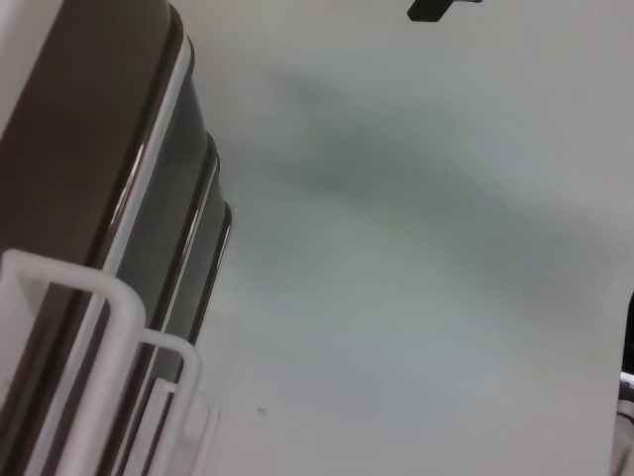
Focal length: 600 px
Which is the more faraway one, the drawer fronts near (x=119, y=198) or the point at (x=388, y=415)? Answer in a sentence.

Between the drawer fronts near (x=119, y=198) and the point at (x=388, y=415), the one lying at greater depth is the point at (x=388, y=415).

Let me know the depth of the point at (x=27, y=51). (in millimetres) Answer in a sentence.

The image puts the point at (x=27, y=51) at a depth of 123 millimetres.

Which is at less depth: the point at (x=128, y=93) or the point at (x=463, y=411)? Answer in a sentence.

Of the point at (x=128, y=93) and the point at (x=463, y=411), the shallower in depth is the point at (x=128, y=93).

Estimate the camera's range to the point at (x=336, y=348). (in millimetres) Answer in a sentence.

The camera sees the point at (x=336, y=348) at a depth of 390 millimetres.

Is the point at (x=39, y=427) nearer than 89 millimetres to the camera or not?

No

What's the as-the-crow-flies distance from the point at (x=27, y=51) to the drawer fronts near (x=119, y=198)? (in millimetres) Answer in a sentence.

The Euclidean distance from the point at (x=27, y=51) to the drawer fronts near (x=119, y=198) measures 83 millimetres.

